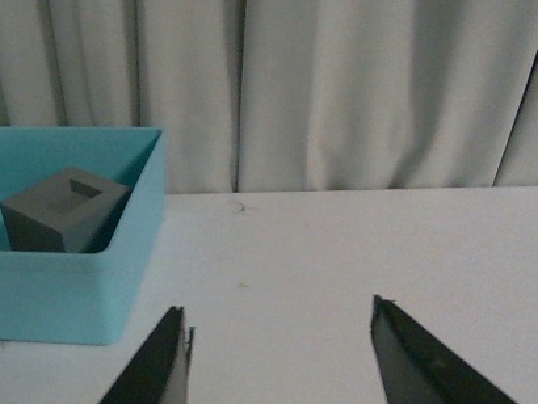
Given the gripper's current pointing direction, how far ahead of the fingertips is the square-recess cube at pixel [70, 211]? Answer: 329 mm from the fingertips.
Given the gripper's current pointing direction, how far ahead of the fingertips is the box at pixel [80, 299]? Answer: 240 mm from the fingertips.
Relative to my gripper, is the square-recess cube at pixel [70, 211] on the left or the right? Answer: Left!
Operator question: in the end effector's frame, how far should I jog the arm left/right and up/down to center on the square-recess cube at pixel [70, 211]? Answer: Go 141 mm to the left and 180 mm down.
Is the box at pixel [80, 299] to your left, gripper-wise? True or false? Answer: true
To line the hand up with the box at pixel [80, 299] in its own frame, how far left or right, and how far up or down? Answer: To center the box at pixel [80, 299] on the tool axis, the gripper moves 115 mm to the left and 206 mm down.
